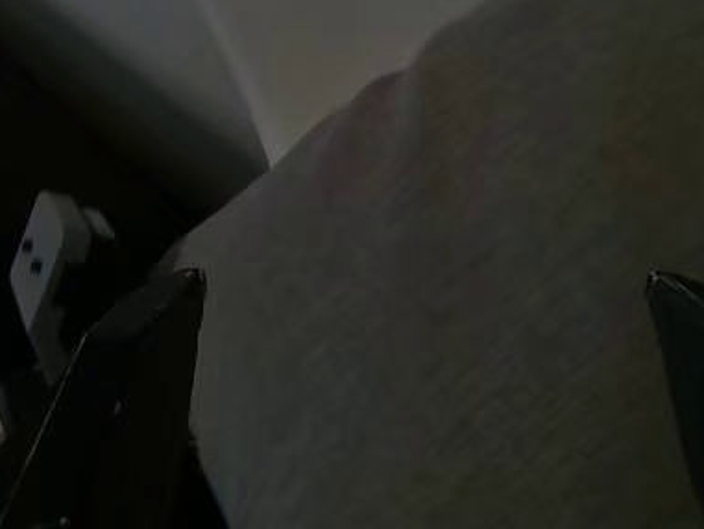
Say how much deeper the spot at (302, 80) sits than the spot at (292, 426). (in centimetres) Number only.
22.0

What distance is the pillow located at (551, 241) from the camera at, in centimetres? Number only.
20.7

Report the depth value at the spot at (294, 152). (in centimetres) Number only.
29.9

I want the one farther from the camera, the spot at (263, 346) or the spot at (640, 150).
spot at (263, 346)

how far away is the spot at (37, 37) from the camera in this shot
(in centimetres) Number only.
82.7

Depth of the spot at (278, 378) from the viewer, in centimetres? Number only.
24.6

